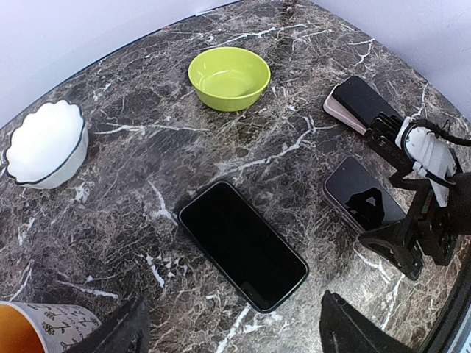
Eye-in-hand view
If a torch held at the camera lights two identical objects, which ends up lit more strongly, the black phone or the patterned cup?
the patterned cup
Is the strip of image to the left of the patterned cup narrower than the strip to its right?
yes
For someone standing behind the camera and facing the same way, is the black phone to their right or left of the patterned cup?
right
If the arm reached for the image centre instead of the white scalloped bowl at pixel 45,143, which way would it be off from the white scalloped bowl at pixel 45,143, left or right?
right
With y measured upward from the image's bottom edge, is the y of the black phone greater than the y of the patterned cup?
yes
